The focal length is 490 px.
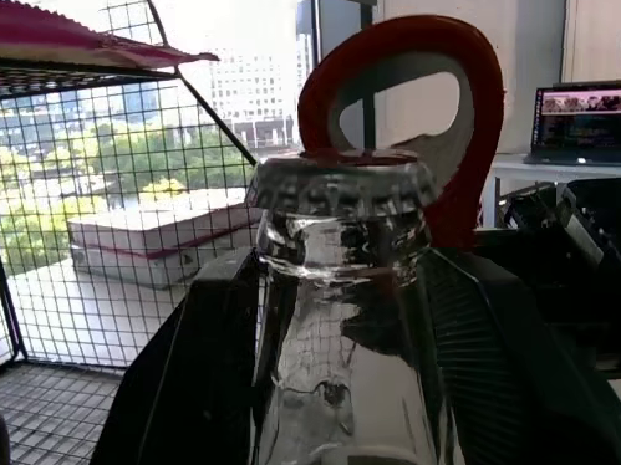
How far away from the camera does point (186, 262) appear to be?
1.724 ft

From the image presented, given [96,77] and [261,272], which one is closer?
[261,272]

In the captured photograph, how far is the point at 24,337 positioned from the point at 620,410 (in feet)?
1.415

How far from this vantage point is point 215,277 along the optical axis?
0.267ft

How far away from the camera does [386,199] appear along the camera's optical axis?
0.244 ft

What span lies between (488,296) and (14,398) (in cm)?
35.0

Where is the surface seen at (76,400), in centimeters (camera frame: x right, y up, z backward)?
(-15.4, -11.1, -31.7)

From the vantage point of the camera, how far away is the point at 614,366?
126 mm

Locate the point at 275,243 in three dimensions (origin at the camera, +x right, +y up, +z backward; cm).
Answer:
(-0.6, -0.2, -7.8)

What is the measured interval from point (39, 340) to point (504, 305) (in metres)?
0.413

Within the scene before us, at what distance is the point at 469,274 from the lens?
8.0 cm

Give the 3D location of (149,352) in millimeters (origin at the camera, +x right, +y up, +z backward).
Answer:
(-23, -17, -69)

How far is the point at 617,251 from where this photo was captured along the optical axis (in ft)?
0.395

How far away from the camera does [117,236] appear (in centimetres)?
51.4

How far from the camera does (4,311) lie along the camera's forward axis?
37.7 centimetres

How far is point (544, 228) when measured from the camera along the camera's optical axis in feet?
0.464

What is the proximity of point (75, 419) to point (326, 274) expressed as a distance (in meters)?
0.289

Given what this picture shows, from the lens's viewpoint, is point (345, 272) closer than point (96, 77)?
Yes
